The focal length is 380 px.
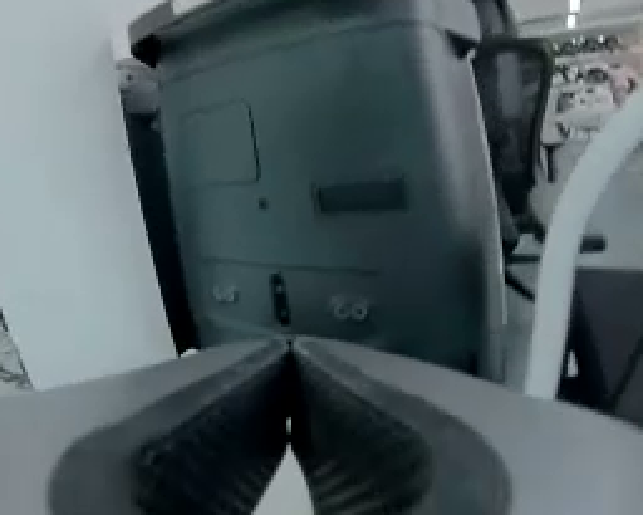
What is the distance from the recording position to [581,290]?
0.55 m

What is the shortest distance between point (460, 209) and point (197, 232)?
0.43 m

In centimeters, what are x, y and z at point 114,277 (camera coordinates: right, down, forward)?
(-34.4, 4.7, 59.5)

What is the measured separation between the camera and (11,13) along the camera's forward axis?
364 mm

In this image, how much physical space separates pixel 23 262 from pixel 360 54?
0.56 m

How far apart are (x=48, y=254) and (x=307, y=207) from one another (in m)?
0.40

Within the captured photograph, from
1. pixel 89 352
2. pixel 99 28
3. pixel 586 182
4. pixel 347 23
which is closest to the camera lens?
pixel 586 182

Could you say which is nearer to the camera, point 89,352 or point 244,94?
point 244,94

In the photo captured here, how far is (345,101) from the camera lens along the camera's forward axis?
1.495 ft

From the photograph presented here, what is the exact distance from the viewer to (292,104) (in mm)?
479

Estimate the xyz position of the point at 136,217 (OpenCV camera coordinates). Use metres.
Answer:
(-0.315, -0.058, 0.607)

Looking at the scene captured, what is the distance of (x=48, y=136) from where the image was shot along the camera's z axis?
0.46m

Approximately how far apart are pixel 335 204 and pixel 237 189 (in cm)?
16.2

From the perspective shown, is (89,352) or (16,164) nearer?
(16,164)

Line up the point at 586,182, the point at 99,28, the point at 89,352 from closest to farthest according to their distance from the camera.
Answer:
the point at 586,182, the point at 99,28, the point at 89,352

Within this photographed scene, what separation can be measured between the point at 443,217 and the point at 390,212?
7.0 cm

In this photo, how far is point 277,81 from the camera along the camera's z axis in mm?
473

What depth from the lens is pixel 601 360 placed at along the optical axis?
1.441ft

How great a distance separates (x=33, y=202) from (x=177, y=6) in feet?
1.18

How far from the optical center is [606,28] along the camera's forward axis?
11.883 ft

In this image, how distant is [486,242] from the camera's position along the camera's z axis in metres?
0.55

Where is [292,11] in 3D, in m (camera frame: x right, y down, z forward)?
(-0.034, -0.319, 0.424)

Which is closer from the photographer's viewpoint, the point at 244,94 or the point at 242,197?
the point at 244,94
